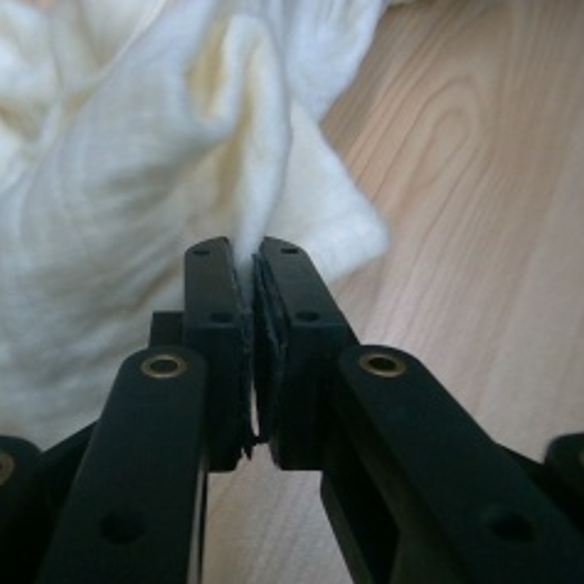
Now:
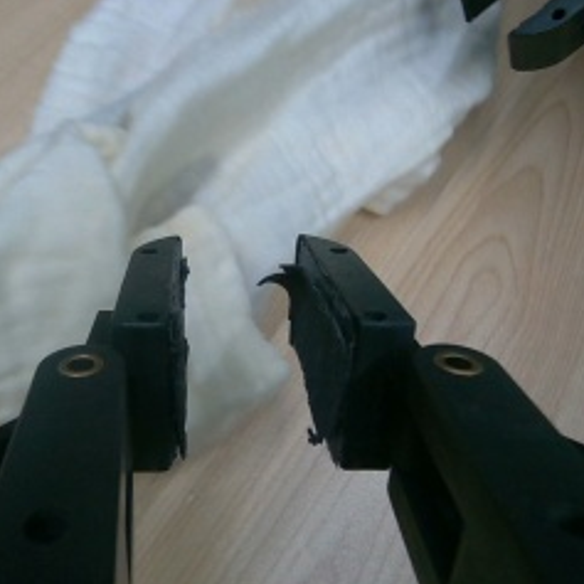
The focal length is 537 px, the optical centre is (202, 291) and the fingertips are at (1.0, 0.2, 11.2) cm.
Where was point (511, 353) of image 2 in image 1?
[481, 194]
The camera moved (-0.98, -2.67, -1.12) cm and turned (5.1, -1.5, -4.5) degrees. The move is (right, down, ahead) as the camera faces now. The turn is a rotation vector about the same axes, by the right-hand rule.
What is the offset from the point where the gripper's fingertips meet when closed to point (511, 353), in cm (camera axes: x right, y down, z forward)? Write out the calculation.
Match in image 1: (481, 194)
Lens distortion: small
With the camera's turn undone = (481, 194) rotated by (-5.1, 1.5, 4.5) degrees = (501, 264)
Shift in y = 264 - 353 = -89 px
Pixels from centre = 264 - 291 = -27 px
Depth = (focal length * move down - pixels from centre * move ahead) / shift = (537 * (-2.67) - (-27) * (-1.12)) / (-89) = (-1433.79 - 30.24) / (-89) = -1464.03 / (-89) = 16.4 cm
Right of the camera = (x - centre x) * depth / focal length = (511 - 202) * 16.4 / 537 = 9.4 cm
Down from the camera = (y - centre y) * depth / focal length = (353 - 291) * 16.4 / 537 = 1.9 cm
From the fingertips = (right, down, depth) - fingertips = (9.4, 1.9, 16.4) - (1.0, 0.2, 11.2) = (8.4, 1.7, 5.2) cm
Would closing now pinch that exact spot? no
